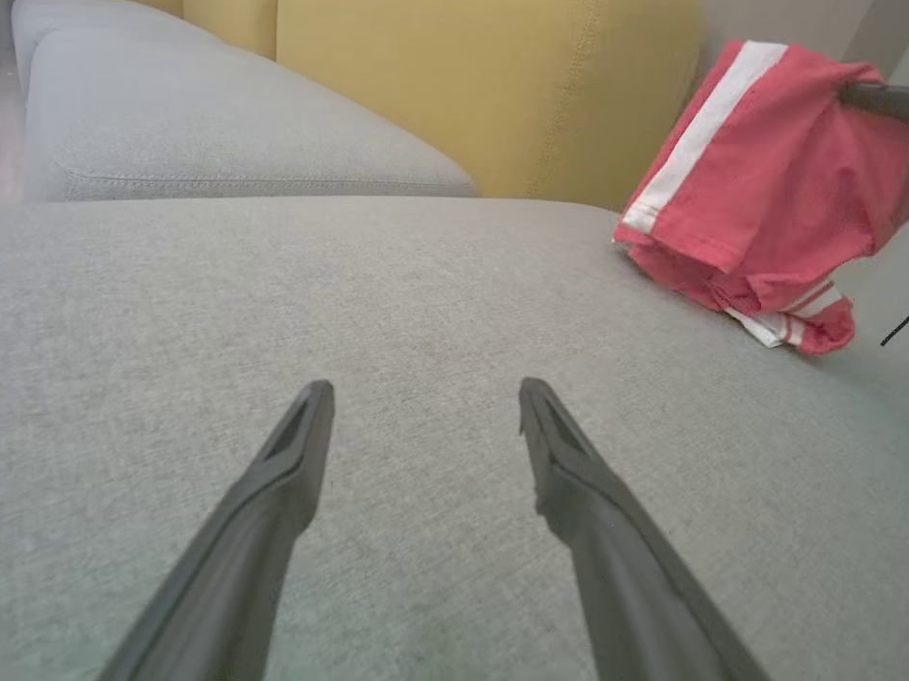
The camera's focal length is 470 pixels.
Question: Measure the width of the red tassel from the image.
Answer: I don't see any red tassel in this image.

Question: Locate the garment and estimate the distance from the camera (mm).
Answer: x=769, y=183, 297 mm

